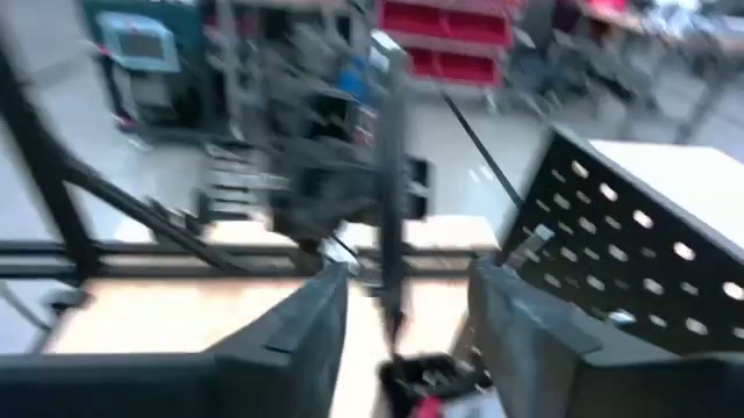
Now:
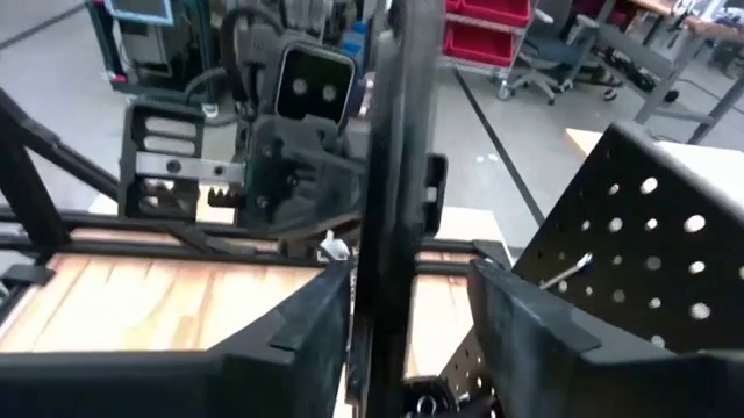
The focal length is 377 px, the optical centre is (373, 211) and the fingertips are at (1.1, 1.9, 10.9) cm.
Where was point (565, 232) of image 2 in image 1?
[534, 214]
